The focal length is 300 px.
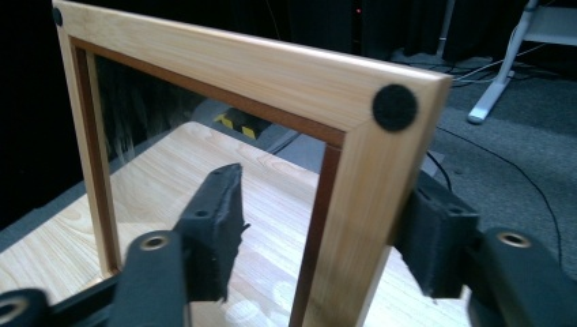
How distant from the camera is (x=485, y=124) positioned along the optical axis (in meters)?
1.36

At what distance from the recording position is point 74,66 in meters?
0.17

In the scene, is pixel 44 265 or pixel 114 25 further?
pixel 44 265

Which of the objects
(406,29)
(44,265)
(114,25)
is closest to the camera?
(114,25)

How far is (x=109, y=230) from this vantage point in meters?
0.23

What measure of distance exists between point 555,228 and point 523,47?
1003 millimetres

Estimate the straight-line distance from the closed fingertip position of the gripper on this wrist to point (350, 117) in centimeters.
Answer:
4.9

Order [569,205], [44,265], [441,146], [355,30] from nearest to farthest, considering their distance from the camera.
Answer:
1. [44,265]
2. [569,205]
3. [441,146]
4. [355,30]

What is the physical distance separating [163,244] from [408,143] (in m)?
0.06

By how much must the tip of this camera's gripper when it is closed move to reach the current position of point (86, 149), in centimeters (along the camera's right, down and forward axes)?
(-14.9, -1.6, 9.3)

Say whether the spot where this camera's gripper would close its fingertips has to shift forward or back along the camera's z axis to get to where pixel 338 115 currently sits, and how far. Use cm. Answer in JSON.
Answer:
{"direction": "back", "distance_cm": 4.4}

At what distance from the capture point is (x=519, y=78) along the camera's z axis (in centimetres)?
156.4

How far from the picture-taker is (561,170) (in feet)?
3.70

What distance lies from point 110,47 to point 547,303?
0.17 m

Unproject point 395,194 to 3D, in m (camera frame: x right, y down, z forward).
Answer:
(0.024, 0.007, 0.067)

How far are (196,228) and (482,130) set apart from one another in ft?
5.14

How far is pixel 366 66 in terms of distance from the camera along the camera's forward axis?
0.06 meters

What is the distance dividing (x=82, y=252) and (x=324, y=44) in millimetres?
1309

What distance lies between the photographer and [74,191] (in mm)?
1261

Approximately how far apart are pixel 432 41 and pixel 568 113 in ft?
2.64

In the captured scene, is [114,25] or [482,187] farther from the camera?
[482,187]

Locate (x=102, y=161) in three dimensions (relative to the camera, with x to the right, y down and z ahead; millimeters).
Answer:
(-130, -1, 207)

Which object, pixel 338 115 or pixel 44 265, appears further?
pixel 44 265

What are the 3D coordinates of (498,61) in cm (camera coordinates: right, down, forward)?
(113.3, -54.4, 157.8)

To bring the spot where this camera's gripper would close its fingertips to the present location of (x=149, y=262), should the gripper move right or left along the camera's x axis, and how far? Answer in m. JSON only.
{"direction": "left", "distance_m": 0.038}

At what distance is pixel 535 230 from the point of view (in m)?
0.98

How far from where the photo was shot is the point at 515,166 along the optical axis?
117.1cm
